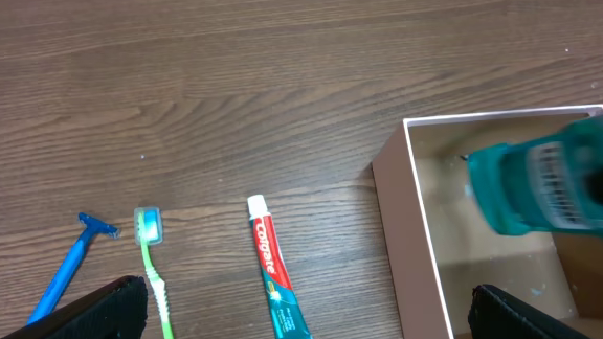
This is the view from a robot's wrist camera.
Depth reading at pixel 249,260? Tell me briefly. 33.1 centimetres or so.
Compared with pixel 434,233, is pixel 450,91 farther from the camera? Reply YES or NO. YES
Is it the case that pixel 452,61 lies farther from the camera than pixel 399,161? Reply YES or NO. YES
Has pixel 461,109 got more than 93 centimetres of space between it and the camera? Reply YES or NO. NO
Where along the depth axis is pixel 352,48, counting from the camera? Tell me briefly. Estimated at 42.1 centimetres.
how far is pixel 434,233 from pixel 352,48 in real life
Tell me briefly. ~24.0 centimetres
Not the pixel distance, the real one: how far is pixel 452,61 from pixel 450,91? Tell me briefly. About 4.5 centimetres.
